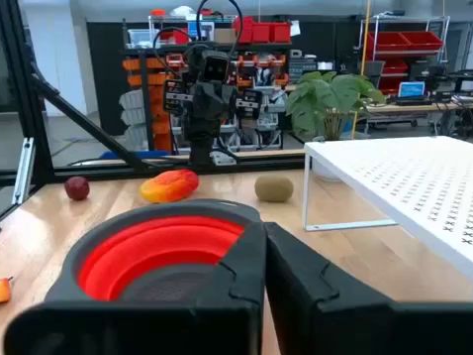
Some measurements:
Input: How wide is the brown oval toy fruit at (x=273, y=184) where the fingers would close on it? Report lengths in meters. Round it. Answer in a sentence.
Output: To grasp the brown oval toy fruit at (x=273, y=184), the gripper must open about 0.07 metres.
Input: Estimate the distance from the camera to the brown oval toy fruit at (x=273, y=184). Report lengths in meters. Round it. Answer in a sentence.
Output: From the lens, the brown oval toy fruit at (x=273, y=184) is about 0.59 metres away.
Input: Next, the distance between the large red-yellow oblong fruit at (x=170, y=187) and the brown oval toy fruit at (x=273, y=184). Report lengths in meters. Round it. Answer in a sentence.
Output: The vector from the large red-yellow oblong fruit at (x=170, y=187) to the brown oval toy fruit at (x=273, y=184) has a length of 0.19 metres.
